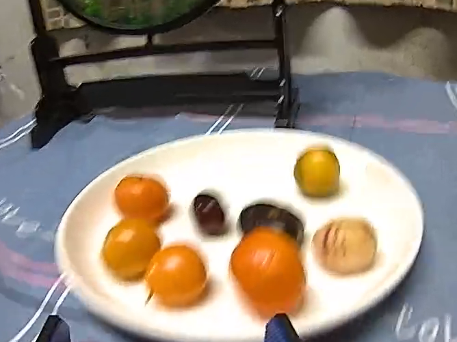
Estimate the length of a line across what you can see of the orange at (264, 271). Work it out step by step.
Actual size ~ 3.7 cm
Edges: (234, 279), (303, 263)
Size in the image = sqrt((303 - 234)**2 + (279 - 263)**2) = 71 px
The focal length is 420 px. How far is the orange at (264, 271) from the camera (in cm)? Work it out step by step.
Depth = focal length * actual size / size in the image = 420 * 3.7 / 71 = 21.9 cm
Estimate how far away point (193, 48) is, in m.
0.49
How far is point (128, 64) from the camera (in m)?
1.28
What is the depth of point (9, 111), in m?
1.28
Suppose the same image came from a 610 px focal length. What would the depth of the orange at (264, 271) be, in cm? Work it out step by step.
Depth = focal length * actual size / size in the image = 610 * 3.7 / 71 = 31.8 cm
